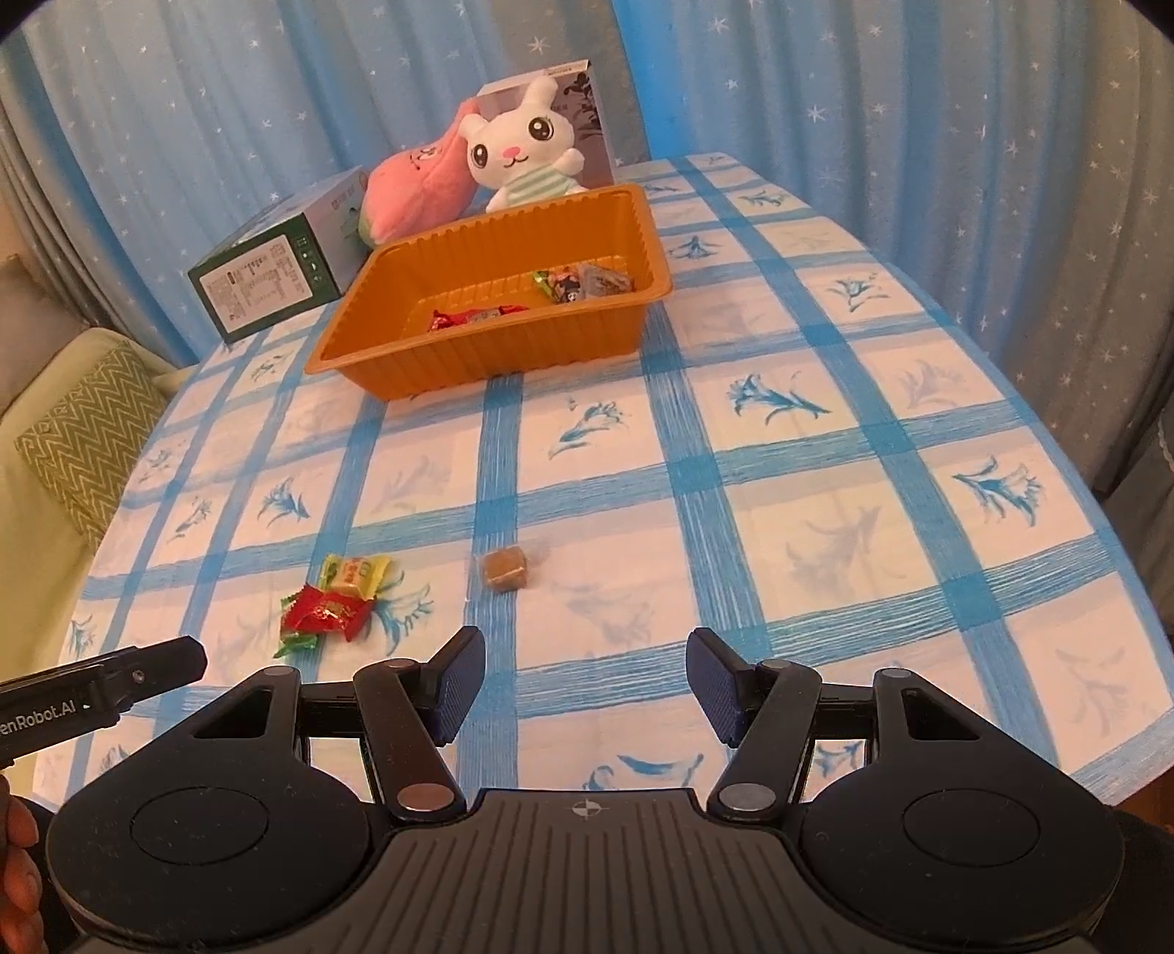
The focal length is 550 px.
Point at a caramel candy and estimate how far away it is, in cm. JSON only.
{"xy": [503, 568], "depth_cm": 28.2}
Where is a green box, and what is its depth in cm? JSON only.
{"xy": [299, 253], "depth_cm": 55.6}
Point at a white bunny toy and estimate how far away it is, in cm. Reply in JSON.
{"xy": [523, 153], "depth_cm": 49.3}
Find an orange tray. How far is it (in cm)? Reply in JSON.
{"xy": [470, 263], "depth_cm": 49.8}
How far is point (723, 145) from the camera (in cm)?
70.9
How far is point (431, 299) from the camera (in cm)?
52.0
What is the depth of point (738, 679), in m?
0.10
